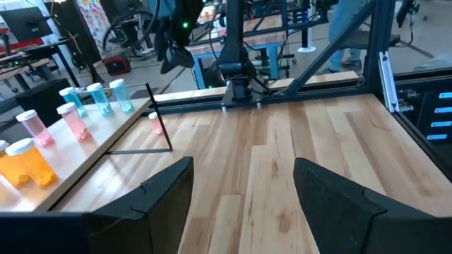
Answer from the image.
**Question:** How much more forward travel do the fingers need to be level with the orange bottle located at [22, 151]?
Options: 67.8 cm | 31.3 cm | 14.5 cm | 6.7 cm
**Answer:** 14.5 cm

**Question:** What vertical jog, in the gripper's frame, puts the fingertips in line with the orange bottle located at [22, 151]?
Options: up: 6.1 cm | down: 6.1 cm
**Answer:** down: 6.1 cm

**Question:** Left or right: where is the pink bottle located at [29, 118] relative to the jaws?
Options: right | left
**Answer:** left

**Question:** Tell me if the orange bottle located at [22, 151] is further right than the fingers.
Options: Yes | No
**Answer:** No

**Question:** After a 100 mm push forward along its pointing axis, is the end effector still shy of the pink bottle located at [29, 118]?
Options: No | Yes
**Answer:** Yes

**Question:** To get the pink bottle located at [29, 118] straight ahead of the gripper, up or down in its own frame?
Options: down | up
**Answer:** down

